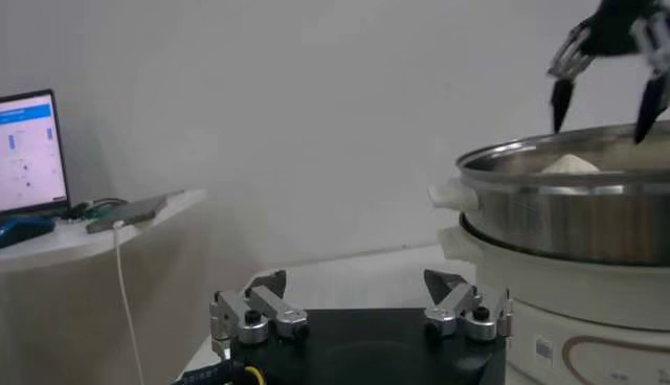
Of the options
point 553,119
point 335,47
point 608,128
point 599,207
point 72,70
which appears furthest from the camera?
point 72,70

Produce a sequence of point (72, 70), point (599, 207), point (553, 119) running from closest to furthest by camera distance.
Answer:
point (599, 207) < point (553, 119) < point (72, 70)

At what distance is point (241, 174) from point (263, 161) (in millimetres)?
58

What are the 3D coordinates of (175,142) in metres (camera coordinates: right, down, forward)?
(-0.360, -0.117, 0.755)

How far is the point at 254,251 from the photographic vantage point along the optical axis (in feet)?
2.605

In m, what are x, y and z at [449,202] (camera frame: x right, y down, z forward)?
(0.116, 0.007, 0.359)

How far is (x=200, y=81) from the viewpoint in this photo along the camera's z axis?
2.367 feet

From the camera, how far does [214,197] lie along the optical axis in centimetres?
77.4

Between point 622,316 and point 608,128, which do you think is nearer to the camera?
point 622,316

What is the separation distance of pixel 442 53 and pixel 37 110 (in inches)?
32.48

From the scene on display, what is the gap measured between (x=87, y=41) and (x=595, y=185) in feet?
3.036

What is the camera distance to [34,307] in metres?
0.873

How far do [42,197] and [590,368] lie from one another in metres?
0.918

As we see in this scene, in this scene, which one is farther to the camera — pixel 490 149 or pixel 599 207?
pixel 490 149

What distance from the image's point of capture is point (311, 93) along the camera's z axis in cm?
70.6

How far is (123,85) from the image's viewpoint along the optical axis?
2.425 ft

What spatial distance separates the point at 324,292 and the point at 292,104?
382 mm

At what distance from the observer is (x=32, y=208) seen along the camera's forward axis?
68.9cm

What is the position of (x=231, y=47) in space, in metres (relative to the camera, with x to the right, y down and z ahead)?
(-0.218, -0.303, 0.701)

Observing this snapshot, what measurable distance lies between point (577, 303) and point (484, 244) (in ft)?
0.296

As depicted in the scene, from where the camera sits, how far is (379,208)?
2.449ft

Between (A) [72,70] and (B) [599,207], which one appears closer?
(B) [599,207]

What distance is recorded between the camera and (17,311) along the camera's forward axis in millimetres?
882
